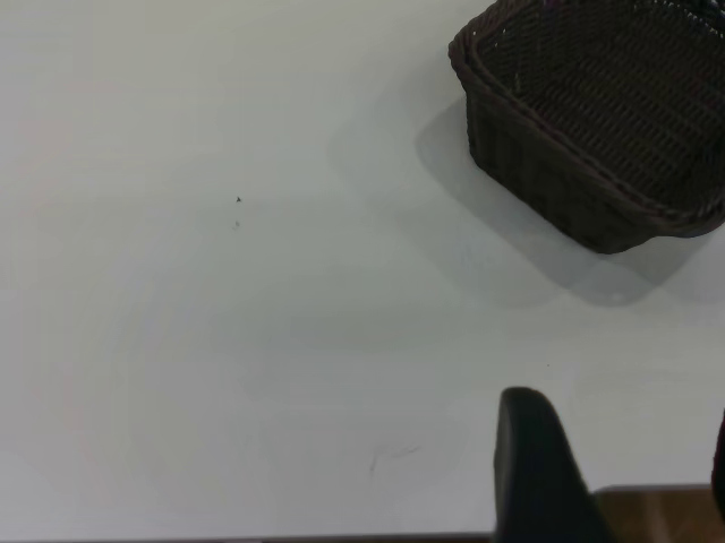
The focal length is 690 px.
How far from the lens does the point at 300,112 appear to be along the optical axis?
53.8 cm

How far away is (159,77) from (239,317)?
219 mm

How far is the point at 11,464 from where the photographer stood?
42.0 cm

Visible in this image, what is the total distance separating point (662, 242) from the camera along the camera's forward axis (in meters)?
0.49

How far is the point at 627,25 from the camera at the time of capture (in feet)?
1.85

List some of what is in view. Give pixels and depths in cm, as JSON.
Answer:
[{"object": "brown strip", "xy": [667, 515], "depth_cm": 41.2}]

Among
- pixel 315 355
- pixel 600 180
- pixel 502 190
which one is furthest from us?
pixel 502 190

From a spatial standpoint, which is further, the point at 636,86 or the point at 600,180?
the point at 636,86

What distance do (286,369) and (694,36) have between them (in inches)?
16.47

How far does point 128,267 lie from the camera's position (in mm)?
478

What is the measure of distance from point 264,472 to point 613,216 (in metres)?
0.26

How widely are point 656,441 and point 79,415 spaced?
0.36m

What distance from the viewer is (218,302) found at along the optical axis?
468mm

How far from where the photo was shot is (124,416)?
0.43 m

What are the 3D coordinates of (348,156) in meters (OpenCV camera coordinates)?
(-0.016, -0.093, 0.520)

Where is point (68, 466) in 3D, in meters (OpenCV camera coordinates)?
(-0.181, 0.112, 0.420)

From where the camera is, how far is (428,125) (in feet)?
1.75

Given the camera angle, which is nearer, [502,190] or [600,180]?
[600,180]
